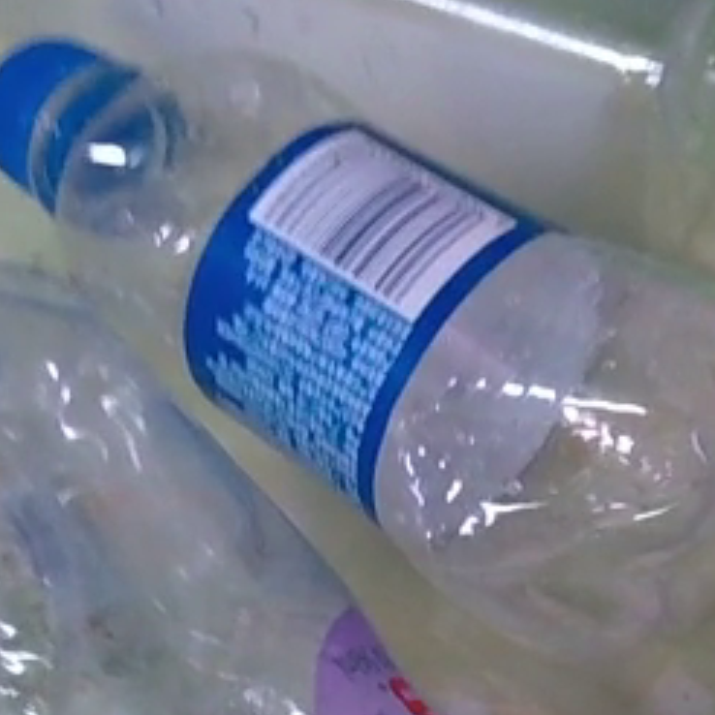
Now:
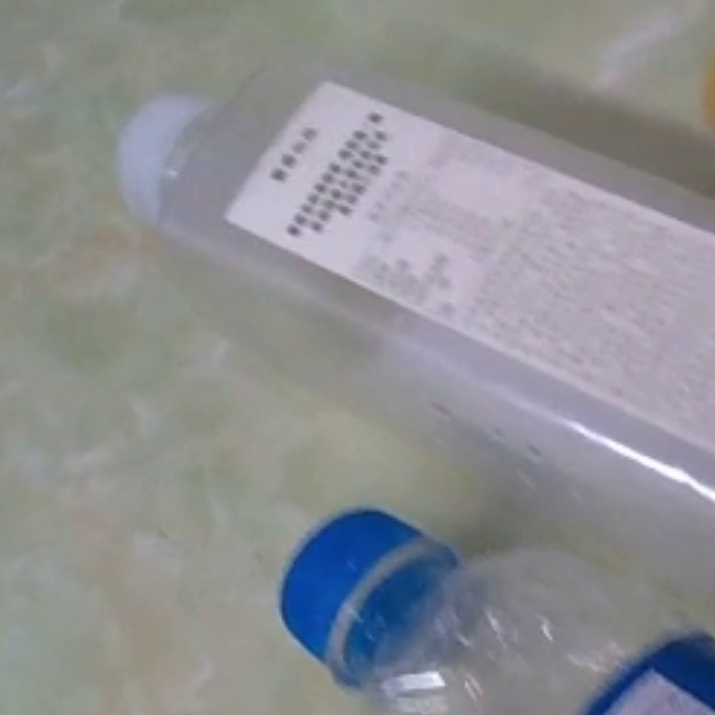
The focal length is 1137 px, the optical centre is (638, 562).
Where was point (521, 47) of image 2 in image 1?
out of view
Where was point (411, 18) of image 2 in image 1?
out of view
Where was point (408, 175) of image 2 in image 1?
out of view
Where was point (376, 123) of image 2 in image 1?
out of view
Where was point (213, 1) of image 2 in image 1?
out of view
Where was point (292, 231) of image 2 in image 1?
out of view
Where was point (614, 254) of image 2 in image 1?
out of view
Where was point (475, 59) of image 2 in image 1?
out of view
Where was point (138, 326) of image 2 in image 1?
out of view
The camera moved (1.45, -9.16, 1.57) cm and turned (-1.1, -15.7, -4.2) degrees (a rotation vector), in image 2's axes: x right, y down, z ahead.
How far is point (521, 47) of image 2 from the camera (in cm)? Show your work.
Match in image 1: out of view, so can't triangulate
Depth ~ 27.4 cm
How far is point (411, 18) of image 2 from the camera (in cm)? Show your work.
Match in image 1: out of view, so can't triangulate
Depth ~ 28.6 cm
